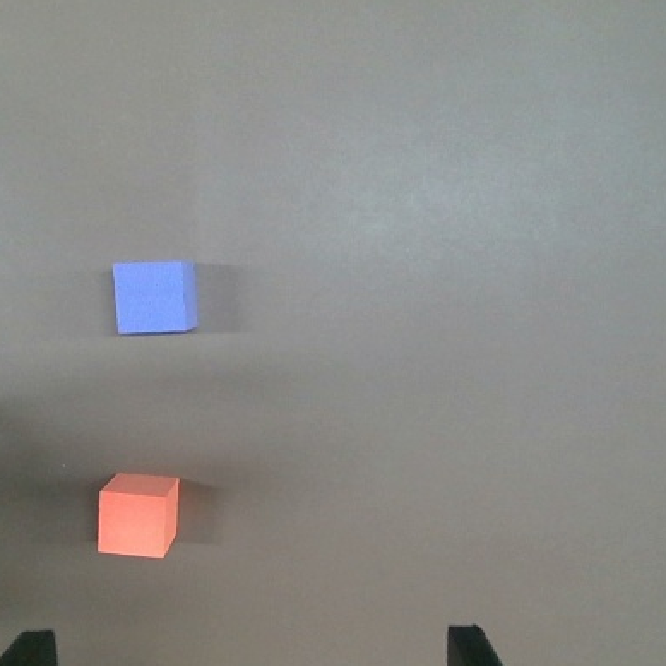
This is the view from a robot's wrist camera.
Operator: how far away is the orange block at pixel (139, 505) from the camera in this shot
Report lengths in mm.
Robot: 604
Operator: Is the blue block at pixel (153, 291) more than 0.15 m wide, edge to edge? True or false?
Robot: false
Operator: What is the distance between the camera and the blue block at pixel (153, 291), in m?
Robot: 0.564
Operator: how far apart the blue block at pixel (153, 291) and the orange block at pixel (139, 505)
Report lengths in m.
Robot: 0.194
